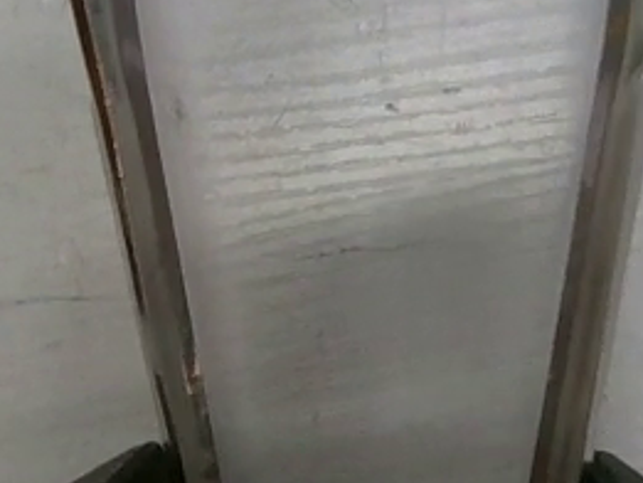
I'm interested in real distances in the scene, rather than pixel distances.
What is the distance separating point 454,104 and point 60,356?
0.235ft

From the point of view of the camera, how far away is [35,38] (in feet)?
0.50

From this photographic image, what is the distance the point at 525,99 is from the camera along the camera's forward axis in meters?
0.15

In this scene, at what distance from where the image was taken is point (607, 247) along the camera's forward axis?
144 millimetres

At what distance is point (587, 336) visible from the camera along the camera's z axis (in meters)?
0.14

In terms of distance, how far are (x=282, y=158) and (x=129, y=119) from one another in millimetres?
24

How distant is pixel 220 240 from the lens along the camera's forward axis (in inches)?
5.91

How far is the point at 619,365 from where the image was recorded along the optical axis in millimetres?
144

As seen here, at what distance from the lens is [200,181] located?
15.0 centimetres

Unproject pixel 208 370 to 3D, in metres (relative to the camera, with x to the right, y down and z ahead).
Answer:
(-0.017, 0.020, 0.150)

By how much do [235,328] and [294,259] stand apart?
0.046 feet

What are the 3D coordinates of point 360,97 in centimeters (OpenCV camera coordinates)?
(0.6, -2.1, 14.8)

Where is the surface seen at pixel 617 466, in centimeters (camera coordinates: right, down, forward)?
(4.2, 3.2, 13.3)

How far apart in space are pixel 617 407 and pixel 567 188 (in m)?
0.03

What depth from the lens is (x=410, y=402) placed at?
14.7cm

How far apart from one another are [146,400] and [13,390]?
21mm

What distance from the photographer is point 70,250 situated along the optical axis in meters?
0.15
